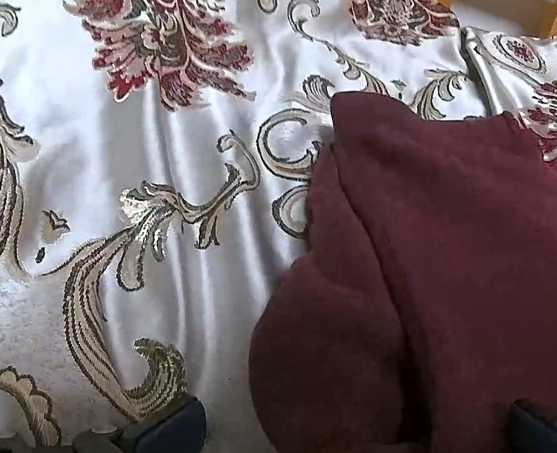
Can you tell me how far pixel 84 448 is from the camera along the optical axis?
8.5 centimetres

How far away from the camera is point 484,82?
34.6 cm

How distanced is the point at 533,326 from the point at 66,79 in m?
0.239

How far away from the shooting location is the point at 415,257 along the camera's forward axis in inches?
7.09

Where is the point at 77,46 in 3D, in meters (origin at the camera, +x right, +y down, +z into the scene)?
(-0.109, -0.097, 0.219)

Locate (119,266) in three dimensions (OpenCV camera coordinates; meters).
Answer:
(-0.062, 0.014, 0.173)

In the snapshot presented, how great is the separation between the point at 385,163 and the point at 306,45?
17.3cm

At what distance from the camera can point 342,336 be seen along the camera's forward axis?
0.499 ft

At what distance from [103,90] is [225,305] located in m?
0.128

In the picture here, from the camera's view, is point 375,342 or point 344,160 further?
point 344,160

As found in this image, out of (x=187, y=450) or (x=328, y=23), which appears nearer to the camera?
(x=187, y=450)

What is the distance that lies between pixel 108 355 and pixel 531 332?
6.08 inches

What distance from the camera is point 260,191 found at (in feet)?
0.733

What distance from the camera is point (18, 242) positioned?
0.513ft

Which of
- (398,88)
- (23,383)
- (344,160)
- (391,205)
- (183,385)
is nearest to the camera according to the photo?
(23,383)

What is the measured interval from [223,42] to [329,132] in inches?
4.19

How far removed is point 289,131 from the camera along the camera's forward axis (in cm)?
27.2

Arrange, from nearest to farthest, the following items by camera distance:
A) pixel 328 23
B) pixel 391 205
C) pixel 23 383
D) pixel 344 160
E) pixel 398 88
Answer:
pixel 23 383, pixel 391 205, pixel 344 160, pixel 398 88, pixel 328 23

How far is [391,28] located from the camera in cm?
43.2

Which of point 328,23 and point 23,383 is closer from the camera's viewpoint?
point 23,383

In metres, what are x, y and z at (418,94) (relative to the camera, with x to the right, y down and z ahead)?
(0.105, -0.106, 0.346)

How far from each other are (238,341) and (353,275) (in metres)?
0.050

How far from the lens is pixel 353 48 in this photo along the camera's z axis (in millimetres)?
382
